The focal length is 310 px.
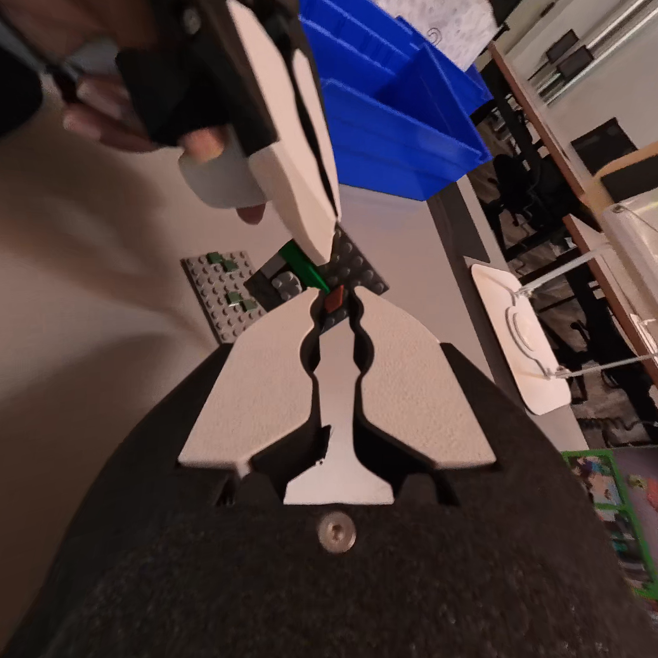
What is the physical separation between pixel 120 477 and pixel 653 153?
58.7cm

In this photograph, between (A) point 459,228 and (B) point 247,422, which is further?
(A) point 459,228

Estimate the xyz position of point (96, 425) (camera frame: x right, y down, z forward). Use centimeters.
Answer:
(-11.2, 4.5, 15.7)

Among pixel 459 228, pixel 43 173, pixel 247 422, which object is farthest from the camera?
pixel 459 228

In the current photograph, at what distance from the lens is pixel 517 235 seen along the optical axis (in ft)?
9.55

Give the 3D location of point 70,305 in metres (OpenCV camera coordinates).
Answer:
(-0.135, -0.013, 0.168)

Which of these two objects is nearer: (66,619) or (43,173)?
(66,619)

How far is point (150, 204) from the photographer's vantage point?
213mm

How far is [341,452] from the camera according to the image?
22.7 cm

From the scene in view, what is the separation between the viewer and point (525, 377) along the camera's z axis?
1.385 ft

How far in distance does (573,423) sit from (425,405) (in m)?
0.53

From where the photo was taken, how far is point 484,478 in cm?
6.2

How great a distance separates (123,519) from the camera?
0.189ft

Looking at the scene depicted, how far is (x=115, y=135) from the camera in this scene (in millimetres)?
139

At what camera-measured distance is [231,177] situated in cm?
12.7

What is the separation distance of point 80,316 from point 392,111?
27.3 cm

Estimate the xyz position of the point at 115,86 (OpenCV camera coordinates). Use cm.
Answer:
(-8.7, -10.0, 12.5)

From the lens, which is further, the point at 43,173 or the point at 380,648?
the point at 43,173

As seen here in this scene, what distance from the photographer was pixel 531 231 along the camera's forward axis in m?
3.01

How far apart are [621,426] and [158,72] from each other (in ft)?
5.67

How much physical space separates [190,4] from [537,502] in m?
0.14

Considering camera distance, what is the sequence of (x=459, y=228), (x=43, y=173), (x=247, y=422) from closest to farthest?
(x=247, y=422)
(x=43, y=173)
(x=459, y=228)
